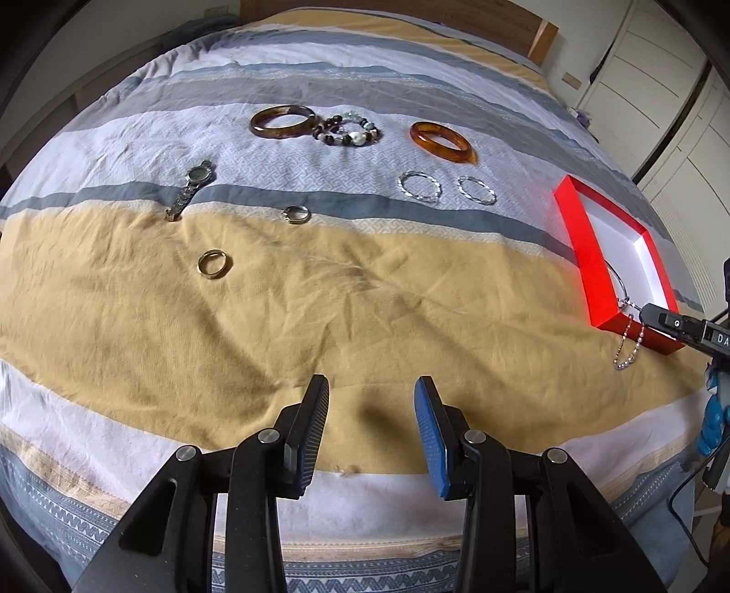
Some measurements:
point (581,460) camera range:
137 millimetres
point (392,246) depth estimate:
192 millimetres
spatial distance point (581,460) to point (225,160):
381 millimetres
